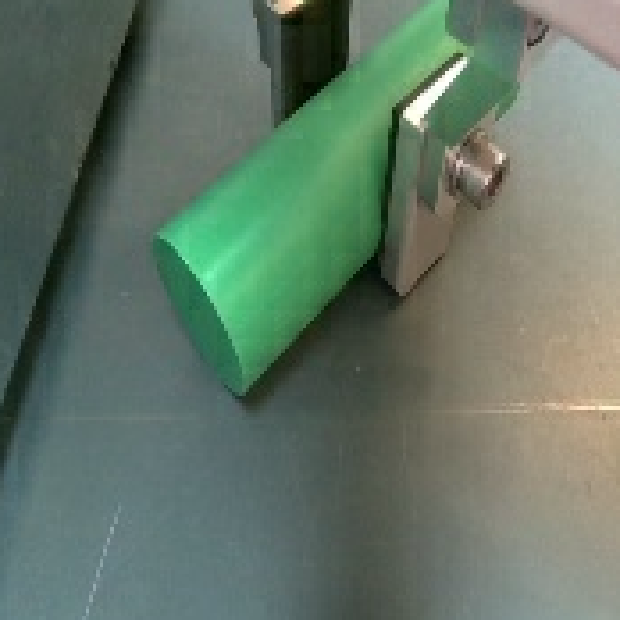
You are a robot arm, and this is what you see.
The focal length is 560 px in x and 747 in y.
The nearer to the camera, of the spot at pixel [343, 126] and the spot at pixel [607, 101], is the spot at pixel [343, 126].
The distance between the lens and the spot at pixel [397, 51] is fourteen centimetres.
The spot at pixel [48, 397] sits thirteen centimetres from the camera.
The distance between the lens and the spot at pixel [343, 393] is thirteen centimetres.
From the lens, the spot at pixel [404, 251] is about thirteen centimetres away.
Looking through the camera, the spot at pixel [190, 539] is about twelve centimetres away.
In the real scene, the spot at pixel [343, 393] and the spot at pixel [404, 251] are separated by three centimetres, point to point.
